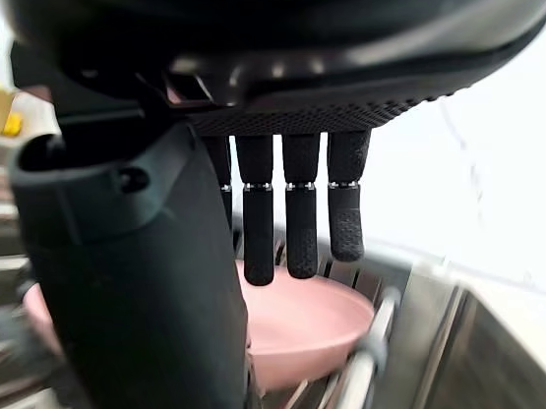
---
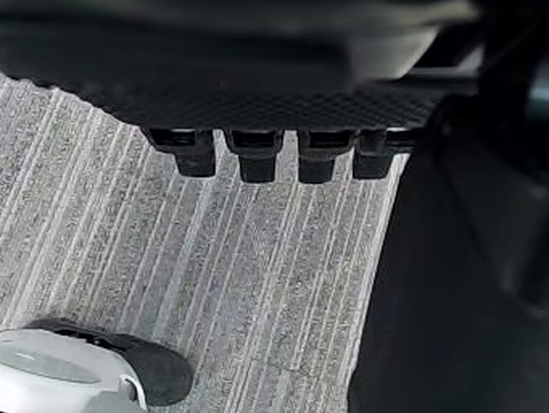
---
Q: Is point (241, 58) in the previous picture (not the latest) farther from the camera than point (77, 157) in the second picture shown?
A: No
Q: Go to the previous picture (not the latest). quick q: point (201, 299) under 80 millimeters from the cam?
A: Yes
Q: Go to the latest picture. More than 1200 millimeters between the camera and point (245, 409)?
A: No
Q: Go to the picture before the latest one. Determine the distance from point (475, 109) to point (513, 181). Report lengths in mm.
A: 100 millimeters
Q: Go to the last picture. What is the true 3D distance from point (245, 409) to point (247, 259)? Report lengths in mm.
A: 184 millimeters
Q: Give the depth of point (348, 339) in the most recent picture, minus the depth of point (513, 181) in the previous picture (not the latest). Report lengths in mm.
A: 261 millimeters
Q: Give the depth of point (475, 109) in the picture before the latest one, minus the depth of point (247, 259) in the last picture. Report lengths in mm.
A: -227 millimeters
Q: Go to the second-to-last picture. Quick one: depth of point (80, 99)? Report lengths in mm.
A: 52 millimeters
